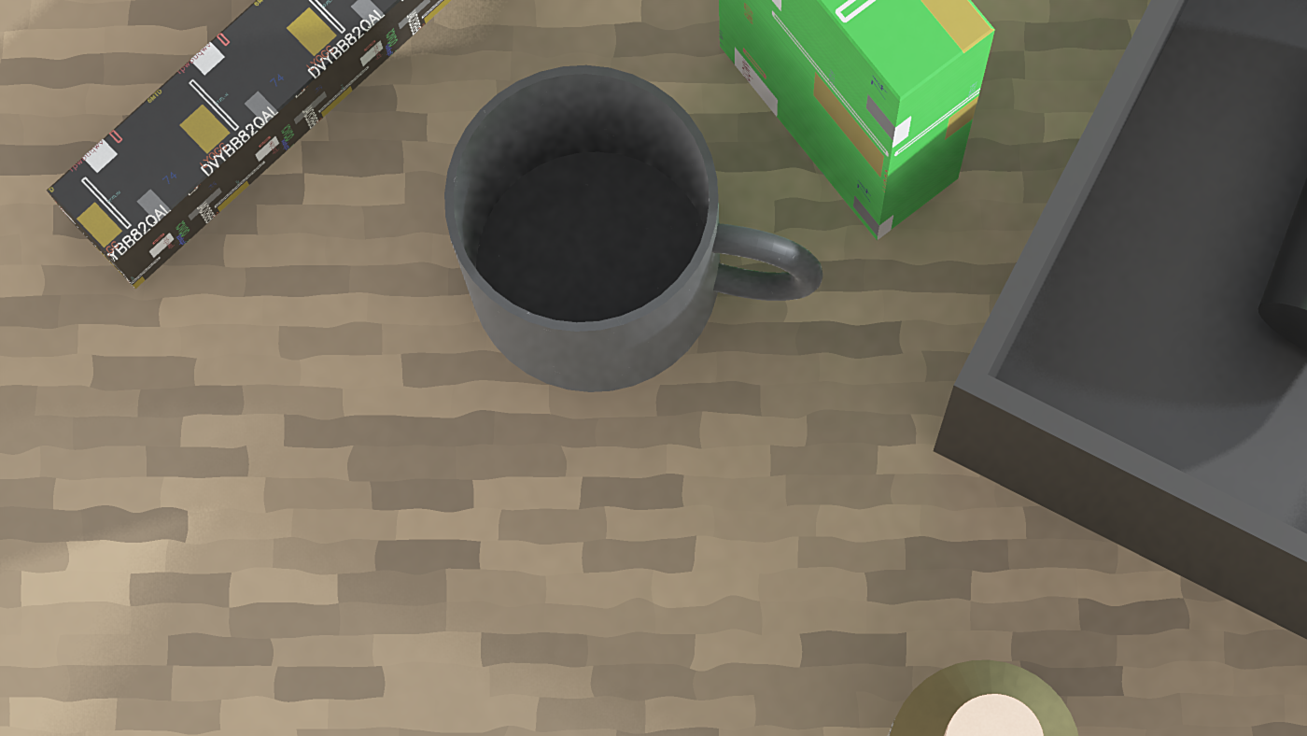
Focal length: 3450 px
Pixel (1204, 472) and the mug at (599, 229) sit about 0.23 m from each other.
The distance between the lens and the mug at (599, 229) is 1.23 m.
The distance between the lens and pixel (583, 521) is 1.21 m.
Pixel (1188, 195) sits 1.23 m from the camera.
